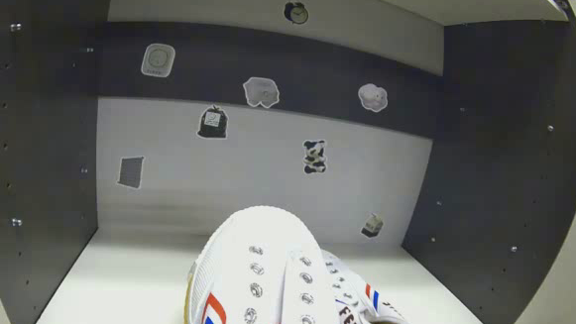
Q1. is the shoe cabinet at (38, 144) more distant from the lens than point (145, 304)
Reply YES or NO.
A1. NO

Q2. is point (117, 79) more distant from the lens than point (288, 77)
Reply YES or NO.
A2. NO

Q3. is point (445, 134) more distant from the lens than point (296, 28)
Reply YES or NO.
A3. YES

